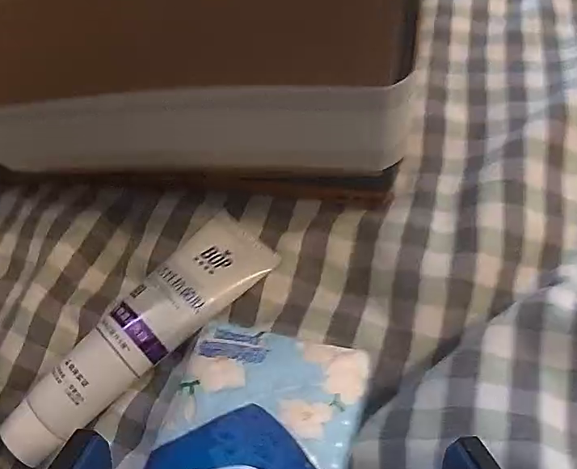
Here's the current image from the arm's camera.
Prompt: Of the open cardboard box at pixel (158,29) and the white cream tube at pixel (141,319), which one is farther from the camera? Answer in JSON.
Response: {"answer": "white cream tube"}

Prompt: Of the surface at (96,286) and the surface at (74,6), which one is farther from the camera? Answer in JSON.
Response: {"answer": "surface at (96,286)"}

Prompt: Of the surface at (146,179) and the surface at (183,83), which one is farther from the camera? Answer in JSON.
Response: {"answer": "surface at (146,179)"}

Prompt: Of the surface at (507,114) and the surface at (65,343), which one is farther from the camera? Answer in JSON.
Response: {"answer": "surface at (507,114)"}

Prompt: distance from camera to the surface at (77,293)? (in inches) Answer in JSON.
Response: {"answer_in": 7.2}

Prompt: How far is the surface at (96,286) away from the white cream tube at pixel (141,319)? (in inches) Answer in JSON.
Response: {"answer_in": 1.4}

